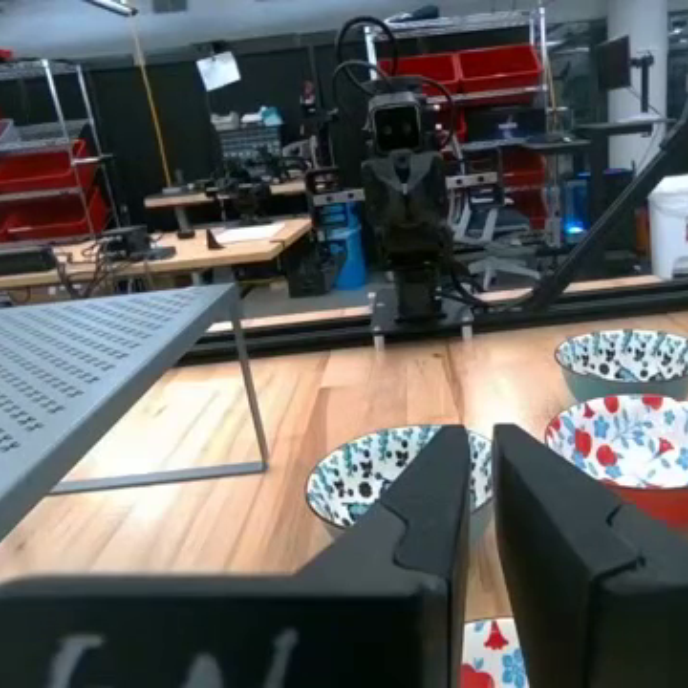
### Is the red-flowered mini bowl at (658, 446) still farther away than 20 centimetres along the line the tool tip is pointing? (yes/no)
yes

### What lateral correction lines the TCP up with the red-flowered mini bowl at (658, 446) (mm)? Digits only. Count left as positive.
-148

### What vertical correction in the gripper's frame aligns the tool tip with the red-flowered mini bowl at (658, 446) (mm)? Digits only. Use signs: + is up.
-152

